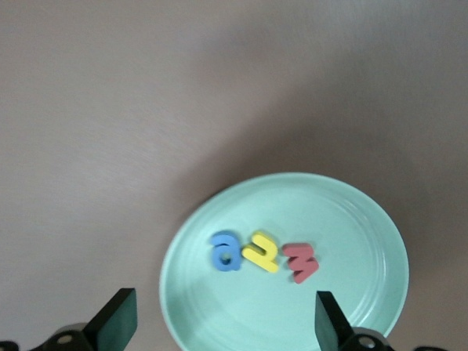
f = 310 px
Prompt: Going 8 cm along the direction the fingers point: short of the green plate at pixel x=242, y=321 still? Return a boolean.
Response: true

